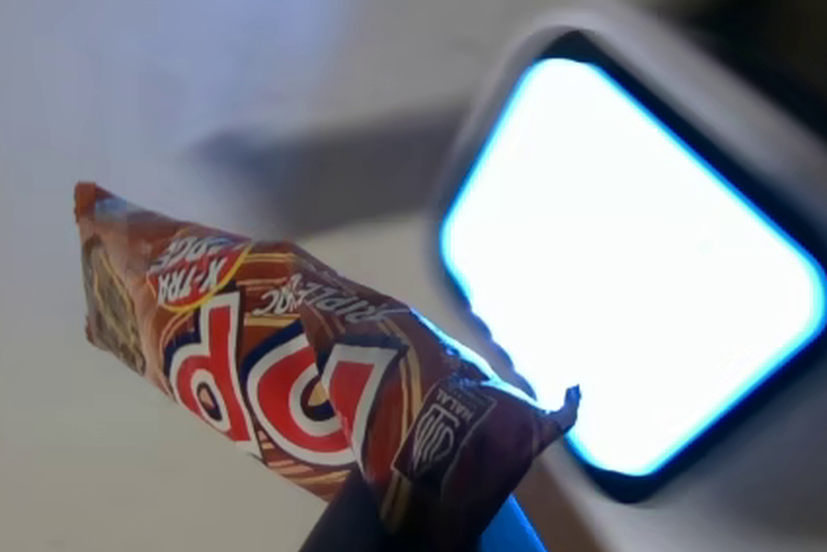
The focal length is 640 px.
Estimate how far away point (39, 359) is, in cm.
27.2
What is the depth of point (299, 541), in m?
0.447
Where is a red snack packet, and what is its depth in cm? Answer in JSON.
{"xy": [297, 357], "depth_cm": 9.1}
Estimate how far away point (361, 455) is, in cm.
7.9
